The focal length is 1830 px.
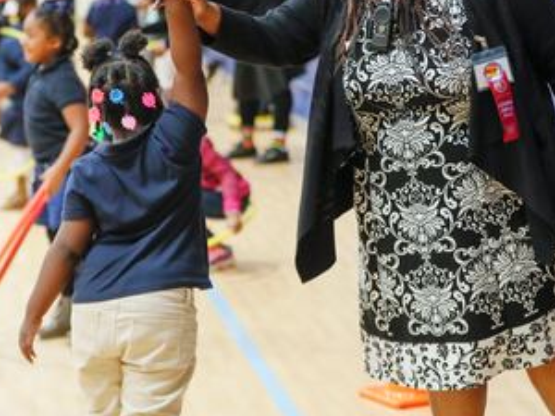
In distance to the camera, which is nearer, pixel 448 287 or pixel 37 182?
pixel 448 287

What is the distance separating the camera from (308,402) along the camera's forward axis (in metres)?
7.63

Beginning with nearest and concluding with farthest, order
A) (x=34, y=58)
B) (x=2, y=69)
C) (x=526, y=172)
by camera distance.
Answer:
1. (x=526, y=172)
2. (x=34, y=58)
3. (x=2, y=69)

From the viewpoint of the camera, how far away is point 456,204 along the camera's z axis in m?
5.19

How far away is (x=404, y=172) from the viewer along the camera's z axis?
17.1 ft

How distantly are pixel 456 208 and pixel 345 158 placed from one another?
362 mm

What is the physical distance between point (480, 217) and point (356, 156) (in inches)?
16.4

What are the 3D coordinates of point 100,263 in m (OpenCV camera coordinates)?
(-0.52, 0.16, 5.35)

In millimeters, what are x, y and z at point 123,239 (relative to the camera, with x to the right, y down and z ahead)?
(-453, 92, 5361)

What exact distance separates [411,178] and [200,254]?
0.68 meters

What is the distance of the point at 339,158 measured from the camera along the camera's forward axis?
5282mm

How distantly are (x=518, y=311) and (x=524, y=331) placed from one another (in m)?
0.06

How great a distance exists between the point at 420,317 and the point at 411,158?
18.1 inches

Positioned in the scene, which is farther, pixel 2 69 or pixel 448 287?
pixel 2 69

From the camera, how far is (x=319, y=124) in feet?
17.2

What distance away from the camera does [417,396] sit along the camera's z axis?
7483 millimetres

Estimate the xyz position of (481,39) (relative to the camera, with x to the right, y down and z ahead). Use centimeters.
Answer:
(57, -47, 508)

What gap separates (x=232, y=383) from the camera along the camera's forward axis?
8041mm

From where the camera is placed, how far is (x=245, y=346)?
8767 millimetres

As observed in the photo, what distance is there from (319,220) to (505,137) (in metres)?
0.62

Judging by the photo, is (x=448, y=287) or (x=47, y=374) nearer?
(x=448, y=287)

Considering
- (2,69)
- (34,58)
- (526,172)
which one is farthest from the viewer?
(2,69)

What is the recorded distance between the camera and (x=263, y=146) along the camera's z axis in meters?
15.9
